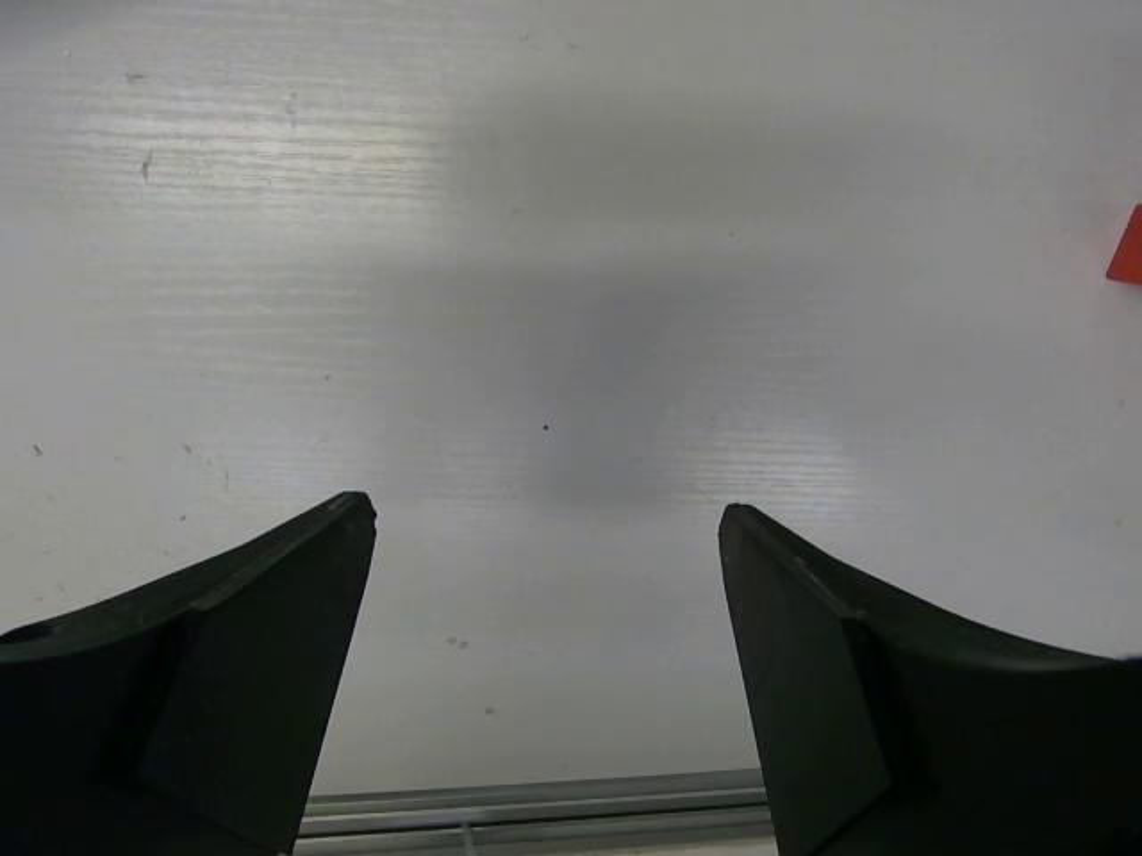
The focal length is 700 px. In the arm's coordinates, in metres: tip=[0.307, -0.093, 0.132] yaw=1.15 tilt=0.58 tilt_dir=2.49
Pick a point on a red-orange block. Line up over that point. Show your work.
Red-orange block: at (1128, 259)
Going straight down, the gripper lands at: (508, 379)
Error right in the picture ≈ 0.244 m
Error up in the picture ≈ 0.043 m
Picture right, in the arm's axes = (cos(yaw), sin(yaw)) = (cos(1.15), sin(1.15)) = (0.408, 0.913)
Picture up, in the arm's axes = (-sin(yaw), cos(yaw)) = (-0.913, 0.408)
Move = error right · picture right + error up · picture up = 0.244 · (0.408, 0.913) + 0.043 · (-0.913, 0.408) = (0.060, 0.240) m
Goal = tip + move = (0.307, -0.093) + (0.060, 0.240) = (0.367, 0.147) m
Distance to move = √(0.060² + 0.240²) = 0.247 m
Lined up before the move (within 0.02 m)? 0.247 ≥ 0.02, so no
